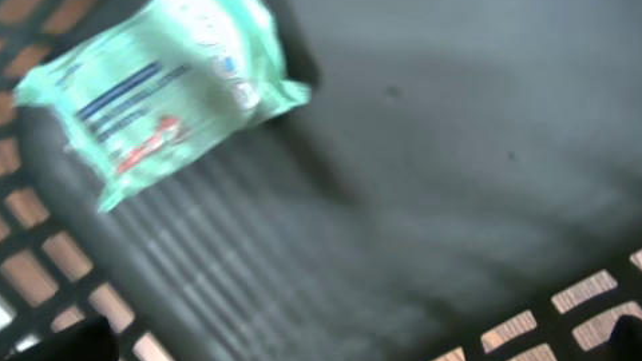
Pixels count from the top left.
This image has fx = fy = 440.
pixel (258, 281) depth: 239 millimeters
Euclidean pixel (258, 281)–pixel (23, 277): 112 millimeters
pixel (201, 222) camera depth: 237 millimeters
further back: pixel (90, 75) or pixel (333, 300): pixel (333, 300)
